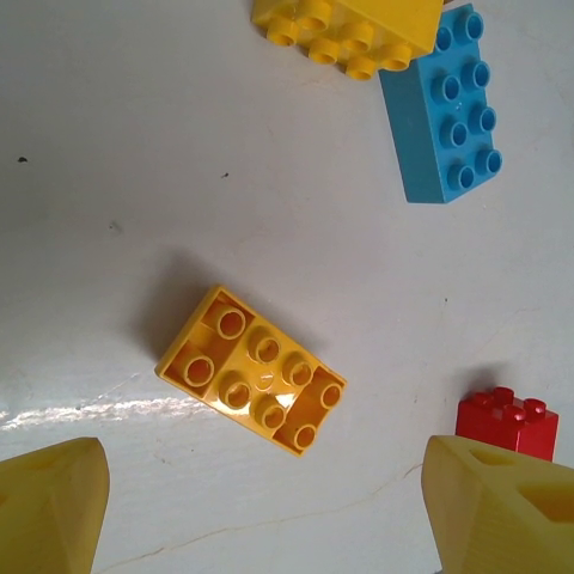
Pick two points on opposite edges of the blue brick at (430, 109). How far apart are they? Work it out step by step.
Real size ≈ 3.7 cm
Edges: (390, 118), (486, 97)
Apparent size = √((486 - 390)² + (118 - 97)²) = 98 px
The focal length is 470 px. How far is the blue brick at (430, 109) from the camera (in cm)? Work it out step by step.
Depth = focal length × real size / apparent size = 470 × 3.7 / 98 = 17.7 cm
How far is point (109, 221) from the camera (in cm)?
13.6
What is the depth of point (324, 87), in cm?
16.3
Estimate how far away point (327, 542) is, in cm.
20.4
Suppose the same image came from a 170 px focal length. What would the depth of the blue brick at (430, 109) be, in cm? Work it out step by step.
Depth = focal length × real size / apparent size = 170 × 3.7 / 98 = 6.4 cm
